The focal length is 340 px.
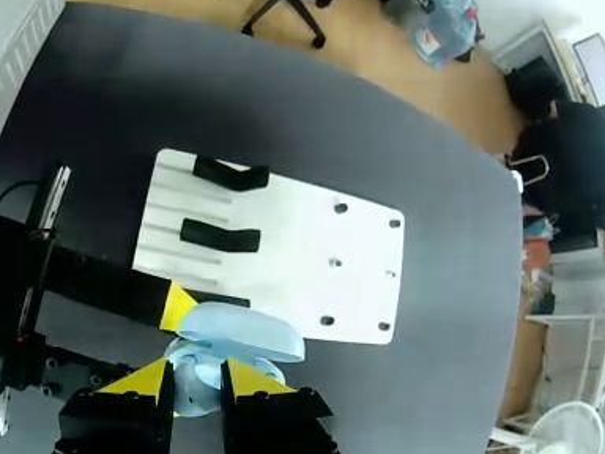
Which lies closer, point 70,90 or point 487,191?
point 70,90

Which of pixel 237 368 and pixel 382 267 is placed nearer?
pixel 237 368

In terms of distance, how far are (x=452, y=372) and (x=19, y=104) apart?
0.658 m

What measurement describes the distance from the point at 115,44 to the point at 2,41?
0.159 metres

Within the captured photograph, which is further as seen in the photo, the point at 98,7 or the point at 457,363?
the point at 457,363

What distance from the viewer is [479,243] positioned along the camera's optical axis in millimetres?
497

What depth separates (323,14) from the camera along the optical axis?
1.486m

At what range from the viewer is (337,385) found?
0.344 meters

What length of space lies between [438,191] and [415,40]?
1.724 metres

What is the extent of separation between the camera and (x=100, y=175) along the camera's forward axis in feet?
0.889

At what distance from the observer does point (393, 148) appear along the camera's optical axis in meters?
0.435

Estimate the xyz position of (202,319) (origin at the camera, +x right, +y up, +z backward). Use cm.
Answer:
(-3.5, -3.3, -11.2)

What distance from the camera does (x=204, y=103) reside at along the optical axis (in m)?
0.330

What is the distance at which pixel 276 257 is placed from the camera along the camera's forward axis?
0.328 metres

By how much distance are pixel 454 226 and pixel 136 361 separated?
452mm

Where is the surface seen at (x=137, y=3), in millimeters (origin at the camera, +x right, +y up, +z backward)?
(-624, 989, -1077)

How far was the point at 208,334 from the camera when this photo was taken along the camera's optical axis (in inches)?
4.37

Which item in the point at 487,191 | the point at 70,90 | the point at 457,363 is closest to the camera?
the point at 70,90

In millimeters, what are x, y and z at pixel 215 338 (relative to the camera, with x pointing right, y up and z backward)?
(-30, -40, -113)

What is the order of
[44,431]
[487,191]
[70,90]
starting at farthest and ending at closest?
[487,191]
[70,90]
[44,431]

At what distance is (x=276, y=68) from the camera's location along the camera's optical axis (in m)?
0.380

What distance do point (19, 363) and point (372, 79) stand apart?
168.8 centimetres

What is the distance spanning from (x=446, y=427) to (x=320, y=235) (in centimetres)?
37.6
